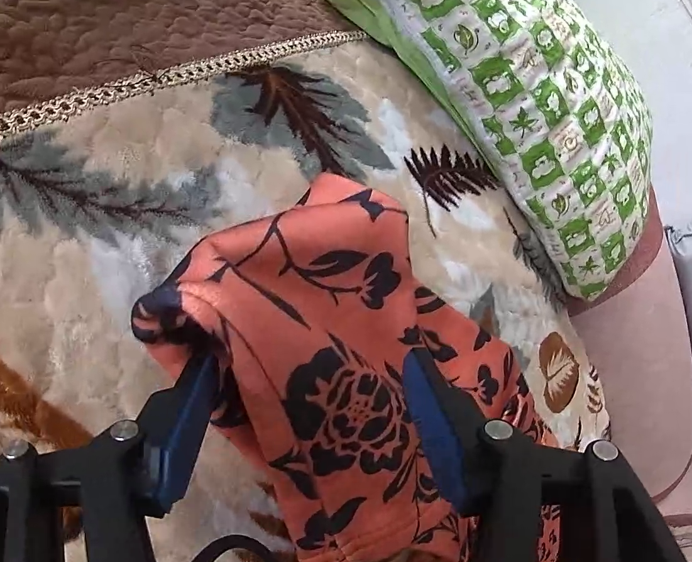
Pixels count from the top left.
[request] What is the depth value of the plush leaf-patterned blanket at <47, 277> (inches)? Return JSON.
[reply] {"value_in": 4.4}
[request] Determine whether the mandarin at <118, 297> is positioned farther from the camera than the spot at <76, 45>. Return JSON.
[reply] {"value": null}
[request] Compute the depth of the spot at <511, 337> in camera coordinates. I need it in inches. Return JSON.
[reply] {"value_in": 13.5}
